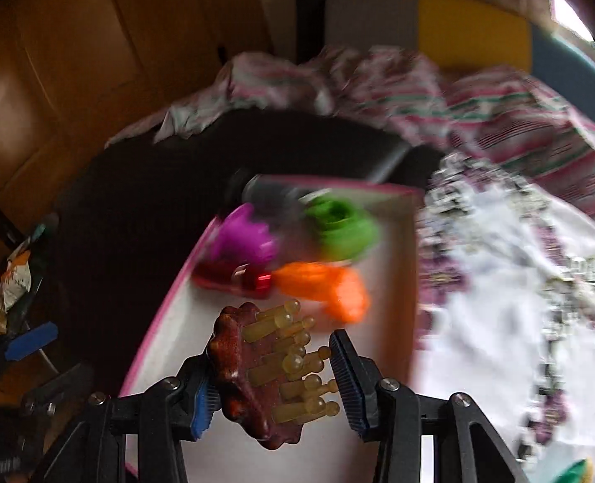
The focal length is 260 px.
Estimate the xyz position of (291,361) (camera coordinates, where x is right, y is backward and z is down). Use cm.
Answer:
(-0.2, -9.4, 4.8)

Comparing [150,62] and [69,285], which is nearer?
[69,285]

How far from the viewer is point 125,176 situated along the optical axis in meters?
0.451

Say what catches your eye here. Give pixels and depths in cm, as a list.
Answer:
- brown massager (243, 374): 8.5 cm
- pink tray (404, 266): 21.1 cm
- grey cylinder (271, 191): 23.9 cm

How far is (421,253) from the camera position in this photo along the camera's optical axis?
0.609ft

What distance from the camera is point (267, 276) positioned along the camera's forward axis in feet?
0.655

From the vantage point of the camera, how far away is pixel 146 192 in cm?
38.1

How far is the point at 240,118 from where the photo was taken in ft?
1.690

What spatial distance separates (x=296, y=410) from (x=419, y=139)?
532mm

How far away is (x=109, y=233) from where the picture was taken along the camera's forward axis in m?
0.329

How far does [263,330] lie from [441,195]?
0.270 meters

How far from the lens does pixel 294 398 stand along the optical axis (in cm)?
9.2

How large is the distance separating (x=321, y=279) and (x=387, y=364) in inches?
3.13

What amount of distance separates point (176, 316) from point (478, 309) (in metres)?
0.269

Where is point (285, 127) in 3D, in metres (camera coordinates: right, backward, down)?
(-0.019, -0.444, -0.213)

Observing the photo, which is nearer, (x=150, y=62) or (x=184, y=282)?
(x=184, y=282)

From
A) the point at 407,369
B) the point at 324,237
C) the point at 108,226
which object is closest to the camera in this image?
the point at 407,369

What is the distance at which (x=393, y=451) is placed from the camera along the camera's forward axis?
4.5 centimetres
